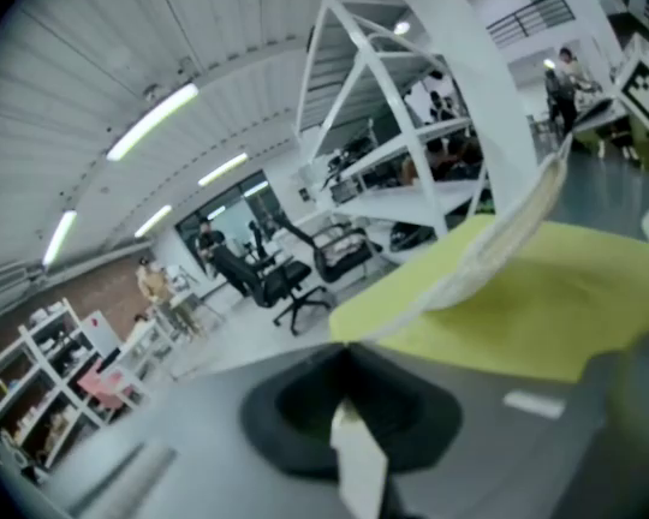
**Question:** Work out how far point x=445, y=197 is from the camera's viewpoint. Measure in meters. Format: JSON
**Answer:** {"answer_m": 0.931}

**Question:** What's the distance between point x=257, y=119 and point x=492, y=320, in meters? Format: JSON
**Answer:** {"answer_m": 4.308}

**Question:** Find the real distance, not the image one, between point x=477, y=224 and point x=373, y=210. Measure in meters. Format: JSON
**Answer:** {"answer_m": 1.122}

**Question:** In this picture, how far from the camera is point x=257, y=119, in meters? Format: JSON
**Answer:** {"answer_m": 2.976}

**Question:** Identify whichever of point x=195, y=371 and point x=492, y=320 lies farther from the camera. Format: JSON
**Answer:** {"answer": "point x=195, y=371"}

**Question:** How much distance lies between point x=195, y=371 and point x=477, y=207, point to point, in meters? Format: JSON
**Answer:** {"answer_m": 3.365}

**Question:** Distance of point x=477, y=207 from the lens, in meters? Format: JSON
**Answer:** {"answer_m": 1.002}

